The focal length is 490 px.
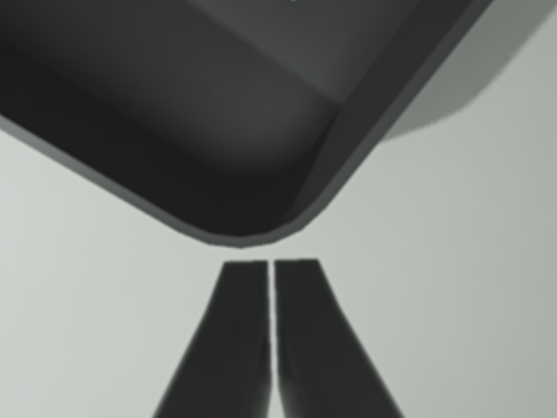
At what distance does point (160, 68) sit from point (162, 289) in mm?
123

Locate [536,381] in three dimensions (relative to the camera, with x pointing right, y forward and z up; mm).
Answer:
(152, 296, -102)

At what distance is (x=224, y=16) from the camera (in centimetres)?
20.7

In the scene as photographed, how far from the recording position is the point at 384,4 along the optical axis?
204mm

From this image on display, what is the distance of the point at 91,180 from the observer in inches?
6.99

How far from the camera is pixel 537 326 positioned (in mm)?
278

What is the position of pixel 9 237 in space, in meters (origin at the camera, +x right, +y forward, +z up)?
(-0.146, 0.262, -0.015)

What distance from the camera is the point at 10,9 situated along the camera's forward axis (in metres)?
0.208

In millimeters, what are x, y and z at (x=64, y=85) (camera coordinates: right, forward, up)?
(-95, 214, 55)

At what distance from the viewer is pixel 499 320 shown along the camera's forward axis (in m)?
0.277

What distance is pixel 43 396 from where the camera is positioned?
1.029 ft

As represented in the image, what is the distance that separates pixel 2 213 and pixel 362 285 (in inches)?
7.73

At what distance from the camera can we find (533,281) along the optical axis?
26.5 cm

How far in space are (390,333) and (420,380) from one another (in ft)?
0.133

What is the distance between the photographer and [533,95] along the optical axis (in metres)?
0.222
